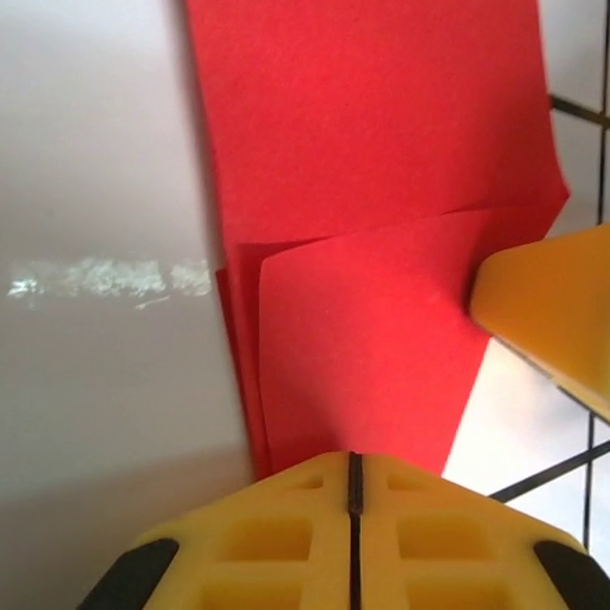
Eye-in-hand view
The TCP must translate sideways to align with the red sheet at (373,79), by 0.003 m to the right.
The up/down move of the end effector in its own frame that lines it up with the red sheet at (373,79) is 0.061 m up.
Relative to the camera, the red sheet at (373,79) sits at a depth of 0.099 m.
